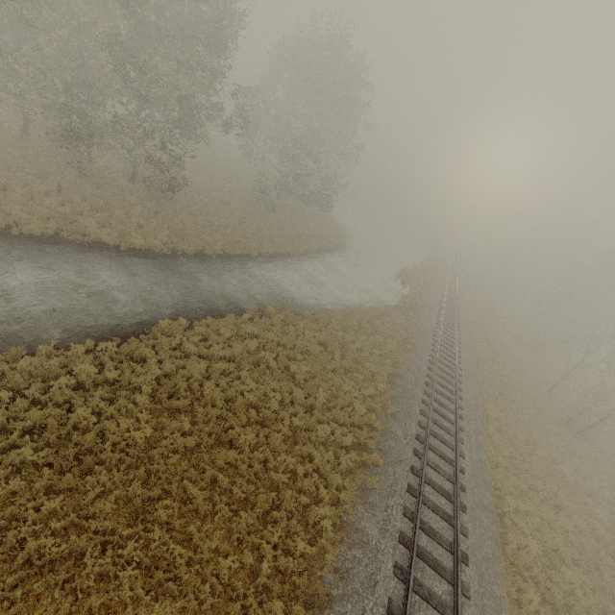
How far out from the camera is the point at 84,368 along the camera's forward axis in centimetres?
1002

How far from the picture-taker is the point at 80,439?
8.78m

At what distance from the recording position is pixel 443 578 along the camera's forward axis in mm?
9469

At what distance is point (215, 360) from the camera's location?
13.0 m

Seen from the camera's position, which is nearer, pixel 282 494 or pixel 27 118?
pixel 282 494

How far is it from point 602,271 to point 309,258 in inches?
1313

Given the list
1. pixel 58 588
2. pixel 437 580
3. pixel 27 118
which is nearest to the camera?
pixel 58 588

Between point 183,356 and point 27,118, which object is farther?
point 27,118

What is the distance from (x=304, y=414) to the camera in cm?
1277

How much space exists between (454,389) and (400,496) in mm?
10221

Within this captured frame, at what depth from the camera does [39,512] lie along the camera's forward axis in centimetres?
718

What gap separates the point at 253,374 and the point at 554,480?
1761 cm

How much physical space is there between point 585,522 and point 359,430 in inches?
520

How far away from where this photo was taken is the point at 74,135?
1858cm

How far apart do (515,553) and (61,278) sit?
867 inches

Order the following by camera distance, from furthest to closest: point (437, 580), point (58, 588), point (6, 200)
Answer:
1. point (6, 200)
2. point (437, 580)
3. point (58, 588)

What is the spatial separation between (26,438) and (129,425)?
2.35m

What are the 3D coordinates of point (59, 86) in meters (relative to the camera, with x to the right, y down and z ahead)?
(-14.31, -12.71, 17.72)

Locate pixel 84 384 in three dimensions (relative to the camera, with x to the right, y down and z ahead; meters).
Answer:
(-7.27, 2.52, 10.01)

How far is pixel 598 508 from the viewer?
644 inches

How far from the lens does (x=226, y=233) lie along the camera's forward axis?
23859mm
